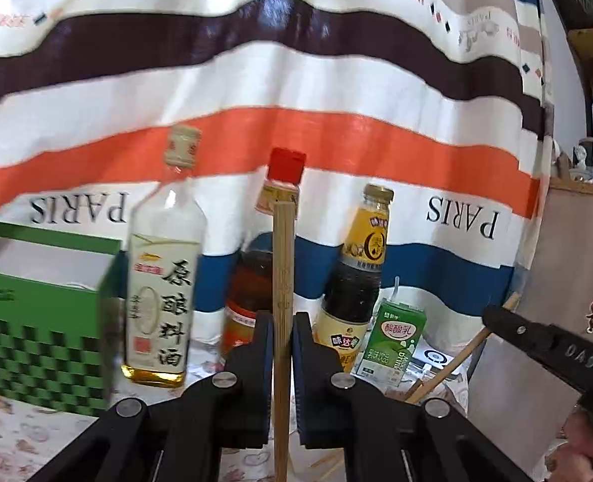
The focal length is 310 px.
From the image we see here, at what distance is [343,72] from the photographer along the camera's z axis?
11.39 inches

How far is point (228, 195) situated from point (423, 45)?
29.3 cm

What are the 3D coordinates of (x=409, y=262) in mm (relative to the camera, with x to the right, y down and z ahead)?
(155, 29, 403)

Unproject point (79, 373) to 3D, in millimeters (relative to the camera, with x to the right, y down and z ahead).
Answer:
(-171, 107, 184)

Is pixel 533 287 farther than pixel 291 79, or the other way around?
pixel 533 287

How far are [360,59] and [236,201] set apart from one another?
0.198 meters

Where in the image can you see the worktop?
[4,428]

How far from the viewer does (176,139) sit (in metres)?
0.232

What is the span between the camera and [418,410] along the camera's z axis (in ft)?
0.233

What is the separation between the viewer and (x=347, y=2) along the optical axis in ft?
0.884

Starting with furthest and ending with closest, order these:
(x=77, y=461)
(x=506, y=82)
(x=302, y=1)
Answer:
(x=506, y=82) → (x=302, y=1) → (x=77, y=461)

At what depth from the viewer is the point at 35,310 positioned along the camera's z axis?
15.9 centimetres

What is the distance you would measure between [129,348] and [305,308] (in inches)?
7.73

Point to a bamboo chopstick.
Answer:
(282, 267)

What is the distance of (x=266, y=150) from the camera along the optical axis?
0.288 m

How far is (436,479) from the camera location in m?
0.048

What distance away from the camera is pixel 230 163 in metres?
0.274

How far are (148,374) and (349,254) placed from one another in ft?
0.797

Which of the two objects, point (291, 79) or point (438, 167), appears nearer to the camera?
point (291, 79)
